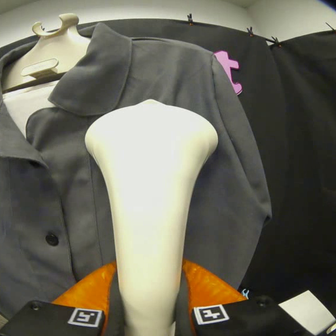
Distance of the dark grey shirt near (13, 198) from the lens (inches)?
5.4 inches
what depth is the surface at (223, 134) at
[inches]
6.6 inches
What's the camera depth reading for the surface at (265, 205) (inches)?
6.7 inches
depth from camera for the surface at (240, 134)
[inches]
6.7 inches
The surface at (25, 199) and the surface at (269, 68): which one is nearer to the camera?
the surface at (25, 199)
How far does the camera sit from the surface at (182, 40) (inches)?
28.9 inches
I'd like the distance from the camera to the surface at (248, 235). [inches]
6.6 inches
